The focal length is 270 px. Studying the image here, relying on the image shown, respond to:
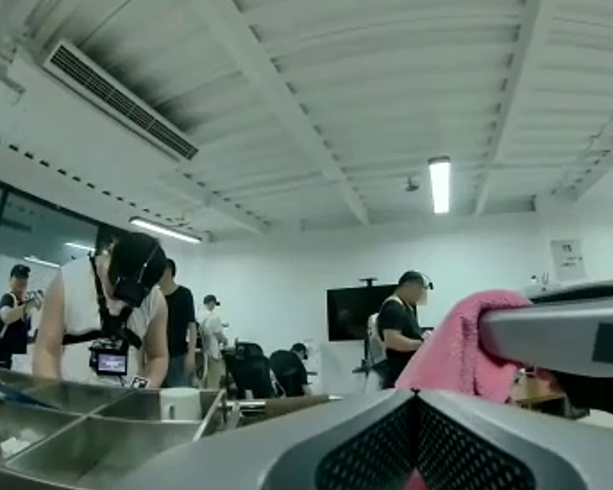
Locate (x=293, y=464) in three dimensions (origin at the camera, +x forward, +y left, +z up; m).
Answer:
(0.060, 0.007, -0.056)

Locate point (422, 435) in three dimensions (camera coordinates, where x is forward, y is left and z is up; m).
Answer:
(0.086, -0.040, -0.077)

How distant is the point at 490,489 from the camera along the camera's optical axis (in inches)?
1.86

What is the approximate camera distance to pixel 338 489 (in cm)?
6.2

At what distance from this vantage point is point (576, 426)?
0.041 metres

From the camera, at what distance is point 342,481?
6.4 cm

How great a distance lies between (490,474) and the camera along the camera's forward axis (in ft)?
0.159

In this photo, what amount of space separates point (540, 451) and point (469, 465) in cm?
2.6

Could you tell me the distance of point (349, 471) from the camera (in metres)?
0.066

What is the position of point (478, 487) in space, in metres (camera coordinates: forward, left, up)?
(0.052, -0.045, -0.075)

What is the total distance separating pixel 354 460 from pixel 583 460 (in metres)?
0.064

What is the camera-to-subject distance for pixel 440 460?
0.073 meters

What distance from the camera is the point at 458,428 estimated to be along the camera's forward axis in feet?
0.216

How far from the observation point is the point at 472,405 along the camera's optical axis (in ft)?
0.239
